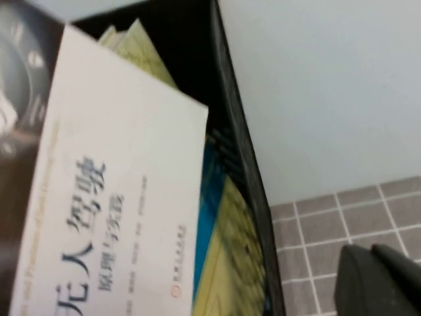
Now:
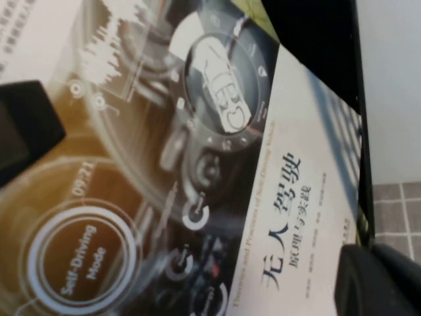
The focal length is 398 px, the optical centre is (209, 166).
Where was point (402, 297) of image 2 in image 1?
on the gripper
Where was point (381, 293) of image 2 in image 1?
on the gripper
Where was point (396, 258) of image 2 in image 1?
on the gripper
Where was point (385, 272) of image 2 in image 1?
on the gripper
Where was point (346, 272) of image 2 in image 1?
on the gripper
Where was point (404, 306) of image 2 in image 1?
on the gripper
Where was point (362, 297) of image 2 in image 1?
on the gripper
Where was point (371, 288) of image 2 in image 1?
on the gripper
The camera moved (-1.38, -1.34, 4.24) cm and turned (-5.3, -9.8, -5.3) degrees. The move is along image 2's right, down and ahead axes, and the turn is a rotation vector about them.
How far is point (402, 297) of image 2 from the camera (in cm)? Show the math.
Same point in image 1: it moves with the camera, so can't triangulate
Depth ≈ 8.6 cm
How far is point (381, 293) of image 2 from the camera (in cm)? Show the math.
Same point in image 1: it moves with the camera, so can't triangulate
Depth ≈ 8.7 cm
